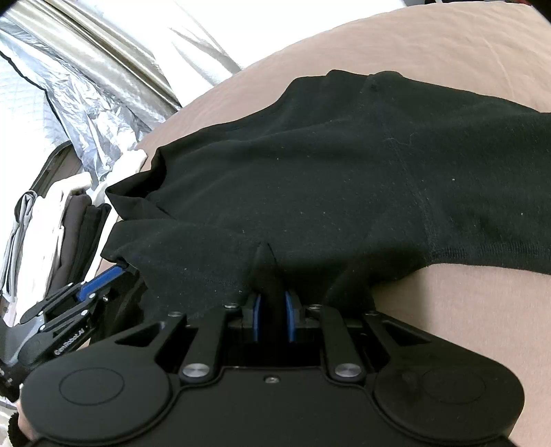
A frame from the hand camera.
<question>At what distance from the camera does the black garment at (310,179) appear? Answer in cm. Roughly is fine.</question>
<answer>18 centimeters</answer>
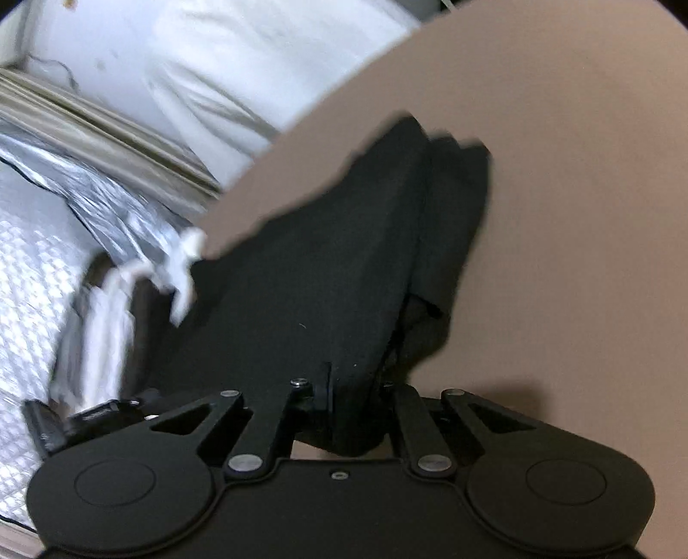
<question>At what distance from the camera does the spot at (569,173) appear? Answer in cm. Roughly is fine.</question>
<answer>16 centimeters</answer>
